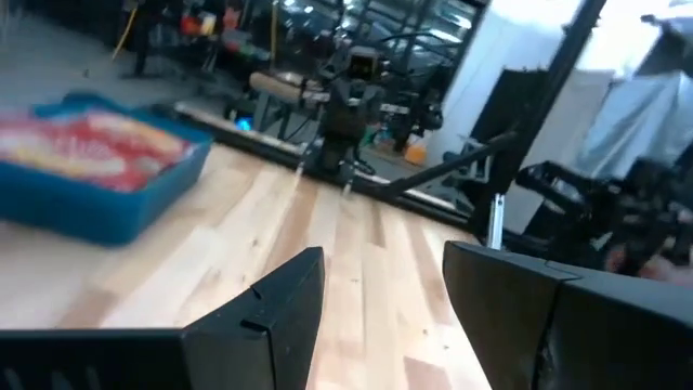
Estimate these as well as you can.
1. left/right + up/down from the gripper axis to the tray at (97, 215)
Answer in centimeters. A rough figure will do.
24 cm to the left, 7 cm down
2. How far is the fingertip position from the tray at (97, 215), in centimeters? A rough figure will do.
32 cm
